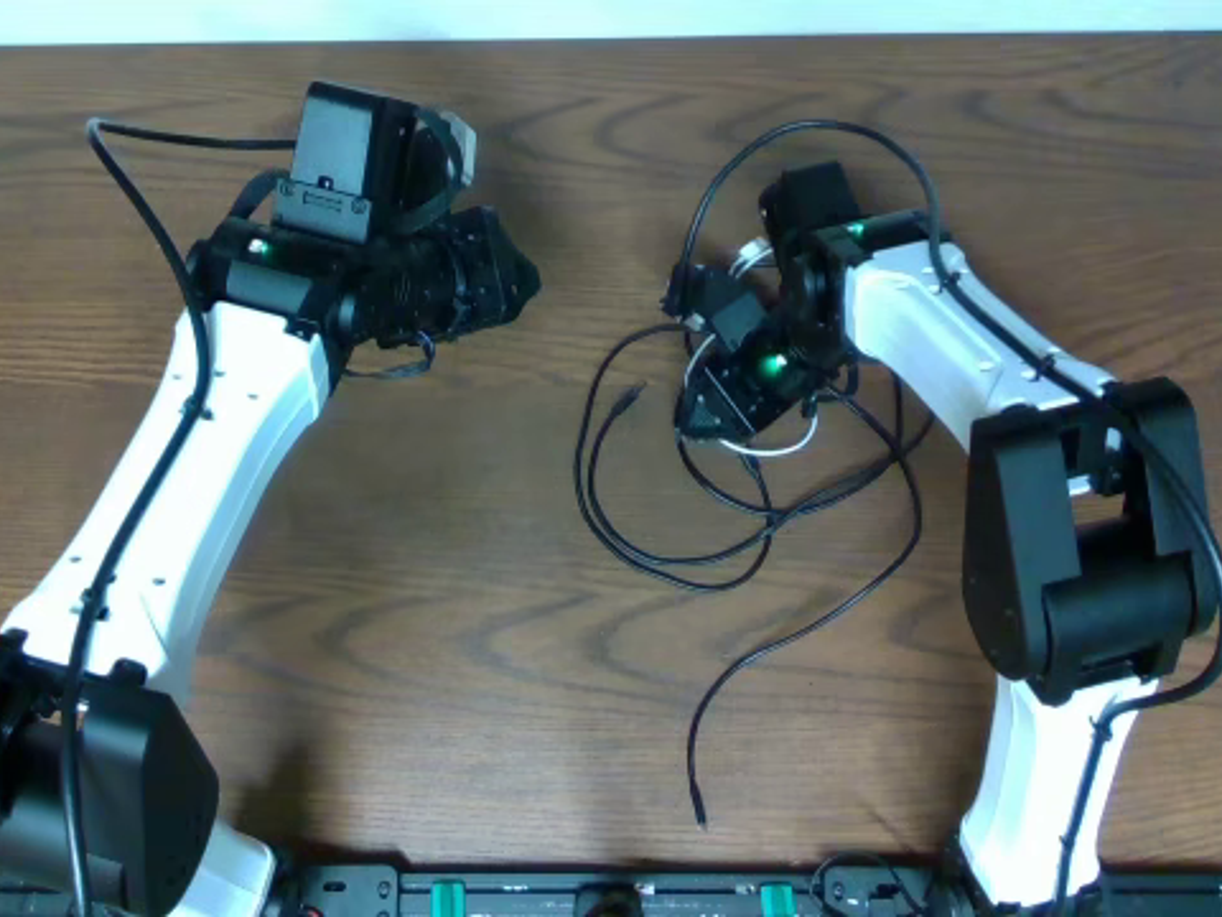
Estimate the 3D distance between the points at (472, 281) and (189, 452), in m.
0.251
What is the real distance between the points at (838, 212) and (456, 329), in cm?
26.8
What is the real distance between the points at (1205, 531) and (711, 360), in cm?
37.3
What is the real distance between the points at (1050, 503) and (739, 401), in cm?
33.7
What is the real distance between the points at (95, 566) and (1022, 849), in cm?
50.2
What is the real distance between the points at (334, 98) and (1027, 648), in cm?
41.1
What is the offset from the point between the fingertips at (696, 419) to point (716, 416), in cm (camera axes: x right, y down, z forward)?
1.7, -0.2, 0.2
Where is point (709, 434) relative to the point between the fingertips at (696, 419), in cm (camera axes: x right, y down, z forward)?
0.4, 1.3, -3.6
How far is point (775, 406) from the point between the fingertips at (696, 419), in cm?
10.3
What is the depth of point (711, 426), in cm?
89.3
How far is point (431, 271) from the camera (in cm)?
65.5
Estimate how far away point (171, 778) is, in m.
0.442
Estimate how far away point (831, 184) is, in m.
0.765
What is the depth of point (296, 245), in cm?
54.1
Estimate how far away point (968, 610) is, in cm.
56.8
